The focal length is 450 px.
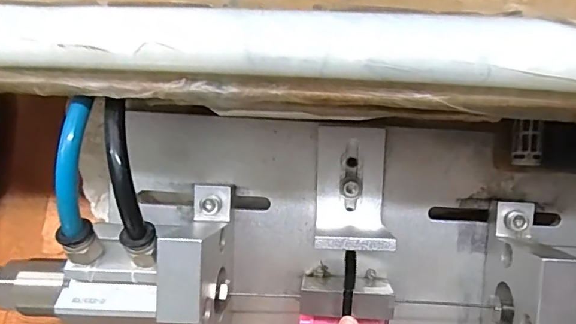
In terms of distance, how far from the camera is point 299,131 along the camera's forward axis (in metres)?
0.26

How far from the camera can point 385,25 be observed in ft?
0.57

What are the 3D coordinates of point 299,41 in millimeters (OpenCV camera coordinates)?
(5, -45, 174)

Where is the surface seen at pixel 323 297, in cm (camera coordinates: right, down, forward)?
(1.9, 7.1, 23.1)

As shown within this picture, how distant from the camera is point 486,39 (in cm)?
16.6

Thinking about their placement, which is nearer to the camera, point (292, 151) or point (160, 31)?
point (160, 31)

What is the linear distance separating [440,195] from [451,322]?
7.6 centimetres

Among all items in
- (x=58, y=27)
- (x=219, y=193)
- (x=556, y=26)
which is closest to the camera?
(x=556, y=26)

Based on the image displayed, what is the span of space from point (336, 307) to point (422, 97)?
0.384ft

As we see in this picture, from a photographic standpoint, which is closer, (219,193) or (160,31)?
(160,31)

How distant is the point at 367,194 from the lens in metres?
0.25

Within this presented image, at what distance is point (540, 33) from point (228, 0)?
0.410ft

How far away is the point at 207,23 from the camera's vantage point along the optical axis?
0.18 meters

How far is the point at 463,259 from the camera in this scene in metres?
0.25

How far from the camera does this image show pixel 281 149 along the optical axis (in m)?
0.26

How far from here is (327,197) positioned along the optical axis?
0.26 meters

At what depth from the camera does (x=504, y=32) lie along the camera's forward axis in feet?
0.54

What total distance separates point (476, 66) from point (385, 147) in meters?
0.10

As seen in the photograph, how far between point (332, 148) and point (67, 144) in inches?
5.09

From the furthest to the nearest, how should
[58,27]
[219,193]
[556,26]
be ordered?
[219,193]
[58,27]
[556,26]

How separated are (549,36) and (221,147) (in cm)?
17.3

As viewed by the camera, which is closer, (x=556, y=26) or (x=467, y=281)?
(x=556, y=26)

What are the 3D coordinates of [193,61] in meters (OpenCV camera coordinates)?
(-0.035, -0.038, 0.179)
